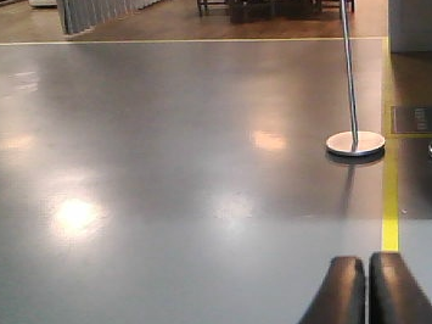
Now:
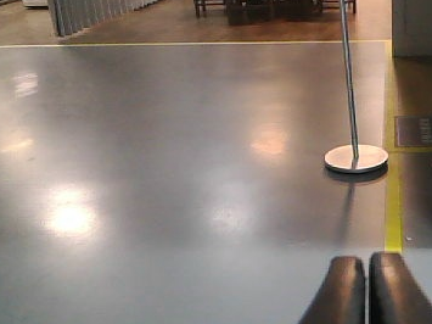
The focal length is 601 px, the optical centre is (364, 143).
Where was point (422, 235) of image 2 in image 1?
[417, 208]
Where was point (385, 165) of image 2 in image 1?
[382, 148]
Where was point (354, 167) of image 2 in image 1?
[354, 150]
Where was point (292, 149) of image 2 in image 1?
[295, 135]
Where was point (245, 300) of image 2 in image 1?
[256, 263]
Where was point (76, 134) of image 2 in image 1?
[90, 123]
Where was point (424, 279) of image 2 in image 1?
[417, 245]
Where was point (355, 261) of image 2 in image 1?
on the gripper
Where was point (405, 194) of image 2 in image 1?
[401, 174]
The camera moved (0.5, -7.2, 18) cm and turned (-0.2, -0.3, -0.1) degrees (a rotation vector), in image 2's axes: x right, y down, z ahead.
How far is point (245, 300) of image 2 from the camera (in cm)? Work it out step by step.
Match in image 1: (256, 263)
Lens distortion: small
Without the rotation = (256, 263) rotated by (0.2, 0.3, 0.1) degrees = (259, 261)
Parallax in y = 261 - 300 = -39 px
Pixels from centre = 261 - 143 = 118 px
Depth = (focal length * move down - pixels from centre * move ahead) / parallax = (601 * (-7.2) - 118 * 18) / (-39) = (-4327.2 - 2124) / (-39) = -6451.2 / (-39) = 165.4 cm
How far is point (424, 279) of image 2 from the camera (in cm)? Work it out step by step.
Match in image 1: (417, 245)
Lens distortion: small
Without the rotation = (417, 245) rotated by (0.2, 0.3, 0.1) degrees = (420, 243)
Parallax in y = 243 - 279 = -36 px
Pixels from centre = 243 - 143 = 100 px
Depth = (focal length * move down - pixels from centre * move ahead) / parallax = (601 * (-7.2) - 100 * 18) / (-36) = (-4327.2 - 1800) / (-36) = -6127.2 / (-36) = 170.2 cm
